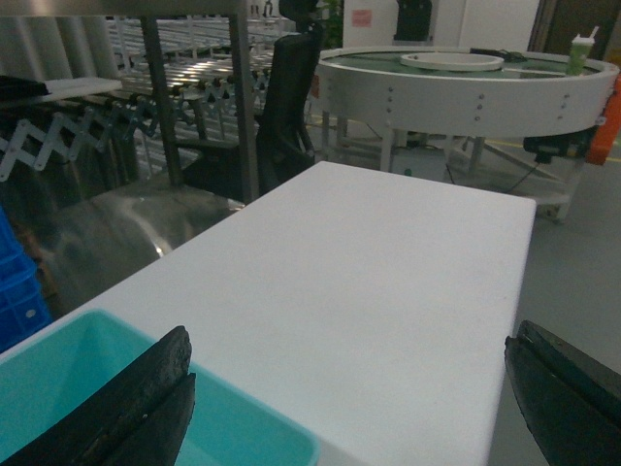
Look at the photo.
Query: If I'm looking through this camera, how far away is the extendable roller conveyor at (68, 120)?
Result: 135.5 cm.
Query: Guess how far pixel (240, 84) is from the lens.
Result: 113.7 cm.
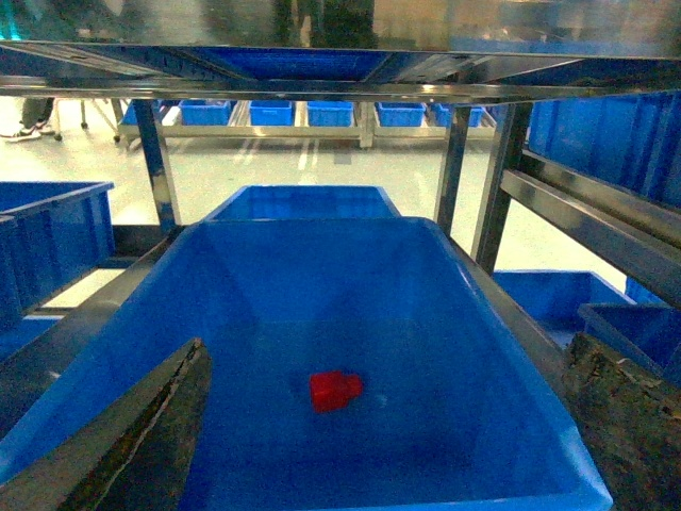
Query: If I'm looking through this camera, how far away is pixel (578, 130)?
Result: 79.3 cm.
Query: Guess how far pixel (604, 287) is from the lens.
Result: 122.6 cm.
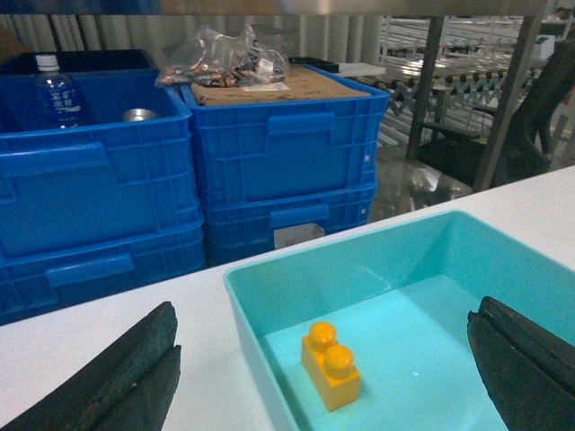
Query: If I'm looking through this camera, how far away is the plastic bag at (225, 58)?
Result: 69.8 cm.
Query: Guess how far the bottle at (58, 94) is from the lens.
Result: 65.8 cm.
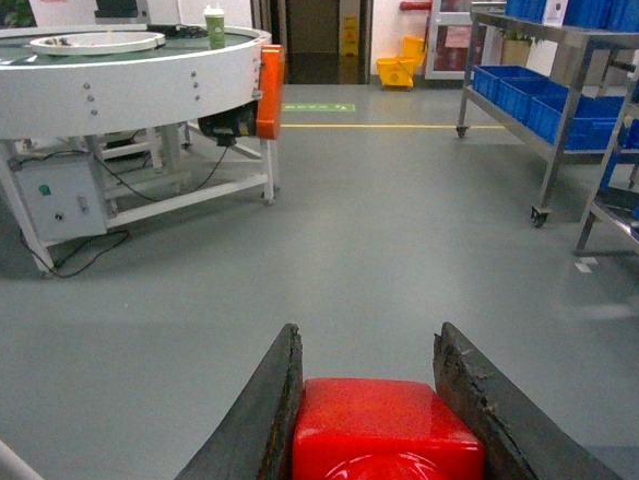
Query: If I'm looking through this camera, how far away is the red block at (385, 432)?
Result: 7.2 cm.
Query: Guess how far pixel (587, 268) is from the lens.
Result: 193.5 cm.
